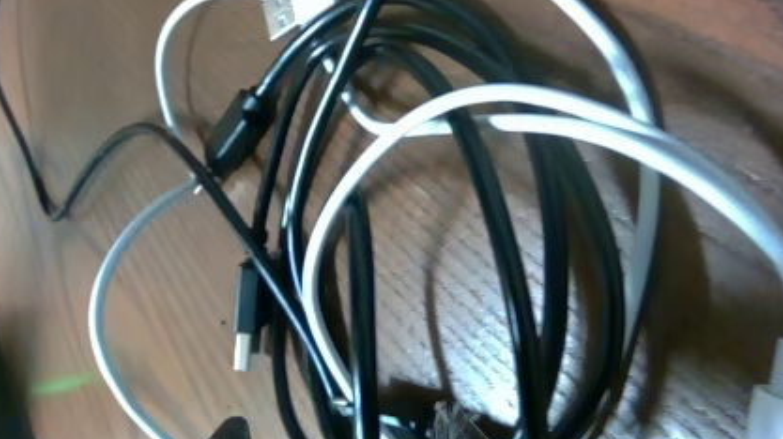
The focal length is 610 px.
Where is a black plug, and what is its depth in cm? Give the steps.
Pixel: (239, 134)
Edge pixels: (218, 120), (256, 147)
Size in pixels = sqrt((256 - 218)**2 + (147 - 120)**2) = 47 px
Physical size ~ 1.5 cm
Distance = focal length * physical size / size in pixels = 610 * 1.5 / 47 = 19.5 cm
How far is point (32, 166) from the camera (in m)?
0.37
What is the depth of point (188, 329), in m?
0.23
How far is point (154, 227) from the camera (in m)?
0.25
